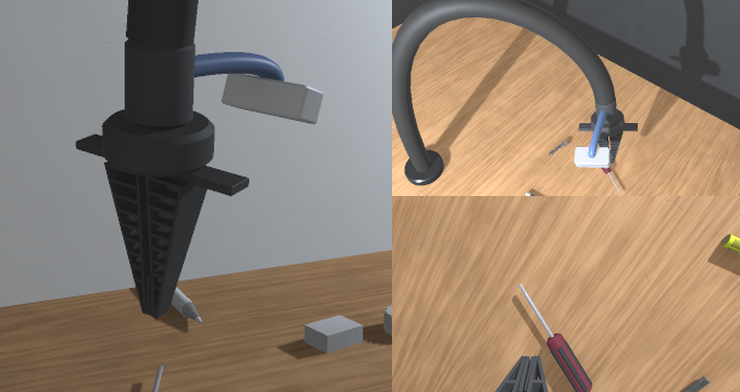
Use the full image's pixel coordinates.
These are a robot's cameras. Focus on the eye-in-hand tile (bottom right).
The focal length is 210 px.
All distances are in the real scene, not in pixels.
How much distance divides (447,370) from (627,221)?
0.25 meters

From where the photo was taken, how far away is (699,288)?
190 millimetres

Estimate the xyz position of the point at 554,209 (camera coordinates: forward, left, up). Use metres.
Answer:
(0.191, 0.011, 0.077)

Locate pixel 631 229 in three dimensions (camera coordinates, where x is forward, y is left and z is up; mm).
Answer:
(187, -58, 57)

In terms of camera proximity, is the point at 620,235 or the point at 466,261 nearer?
the point at 620,235

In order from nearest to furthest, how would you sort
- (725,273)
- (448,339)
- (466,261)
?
(725,273) < (466,261) < (448,339)

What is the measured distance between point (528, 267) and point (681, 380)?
0.19 m

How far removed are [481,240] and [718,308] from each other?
0.759 feet

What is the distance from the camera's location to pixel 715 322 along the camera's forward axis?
19.5 cm

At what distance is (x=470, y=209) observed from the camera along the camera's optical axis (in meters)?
0.20

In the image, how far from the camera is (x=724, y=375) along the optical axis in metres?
0.20

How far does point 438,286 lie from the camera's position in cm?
22.4

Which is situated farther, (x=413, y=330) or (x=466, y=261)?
(x=413, y=330)

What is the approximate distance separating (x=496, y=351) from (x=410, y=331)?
0.10 meters

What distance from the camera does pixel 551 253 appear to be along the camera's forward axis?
0.658 feet

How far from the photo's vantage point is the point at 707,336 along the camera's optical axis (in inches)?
7.84

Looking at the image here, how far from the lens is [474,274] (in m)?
0.22

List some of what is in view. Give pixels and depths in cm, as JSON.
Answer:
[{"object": "screwdriver", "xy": [563, 354], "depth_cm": 20.2}]
